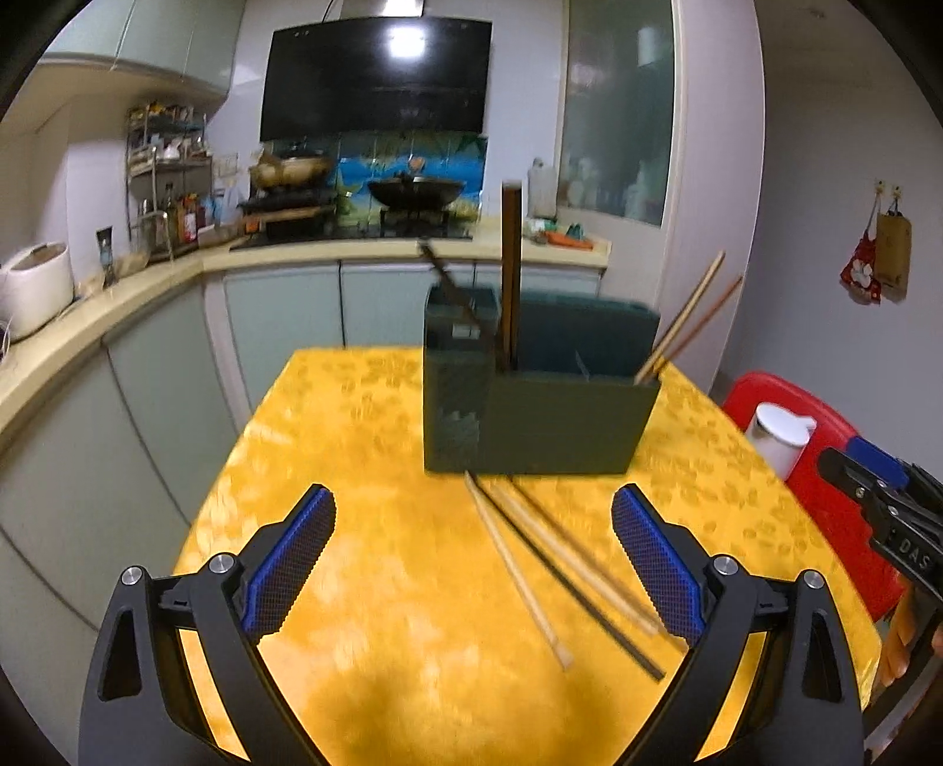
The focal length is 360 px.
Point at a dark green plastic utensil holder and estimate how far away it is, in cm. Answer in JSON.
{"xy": [545, 416], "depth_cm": 30.4}
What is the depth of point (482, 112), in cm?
104.5
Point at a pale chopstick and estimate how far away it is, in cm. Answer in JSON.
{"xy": [538, 615], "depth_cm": 21.7}
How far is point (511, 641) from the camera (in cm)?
20.3
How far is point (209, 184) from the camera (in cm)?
103.9
